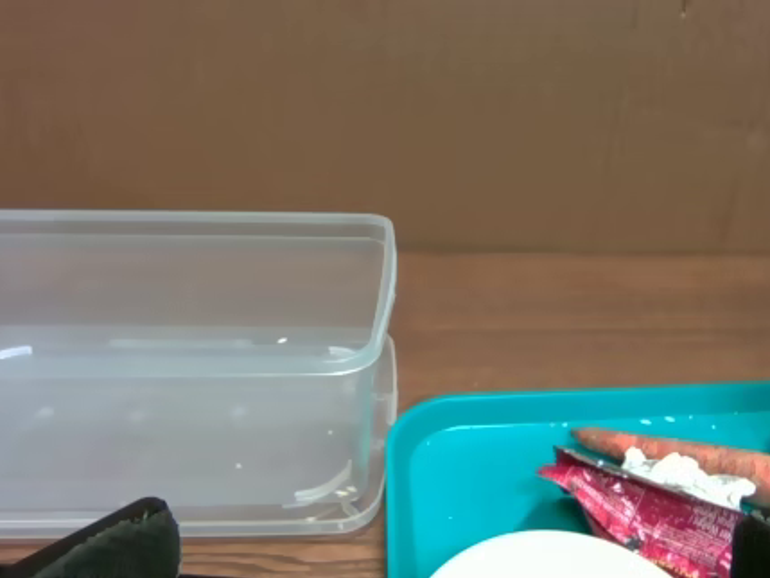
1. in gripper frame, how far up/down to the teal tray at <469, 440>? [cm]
Down: 15.0 cm
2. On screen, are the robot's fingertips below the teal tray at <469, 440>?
Yes
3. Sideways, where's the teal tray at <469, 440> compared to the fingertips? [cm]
Right: 0.7 cm
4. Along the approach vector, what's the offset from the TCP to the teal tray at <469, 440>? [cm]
Around 22.3 cm
